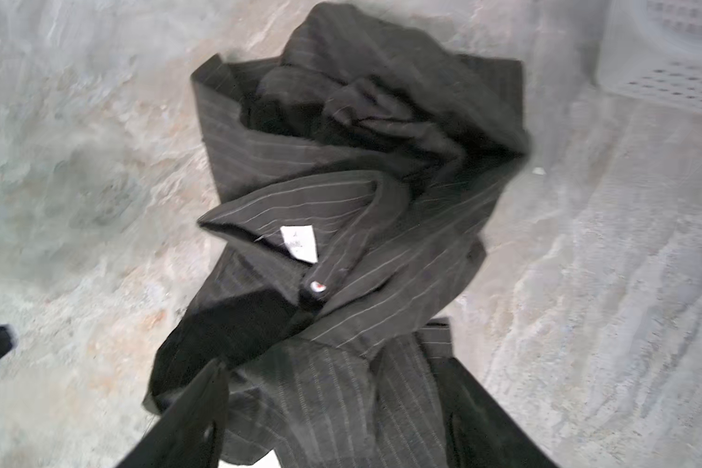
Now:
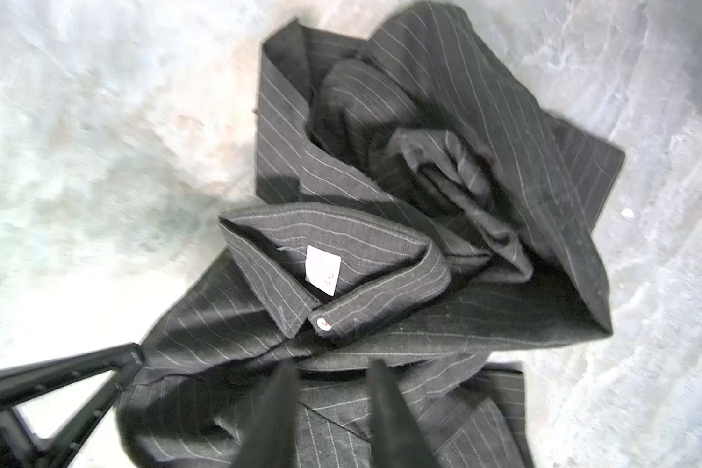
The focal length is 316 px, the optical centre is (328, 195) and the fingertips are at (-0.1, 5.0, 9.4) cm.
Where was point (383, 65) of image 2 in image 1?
[300, 62]
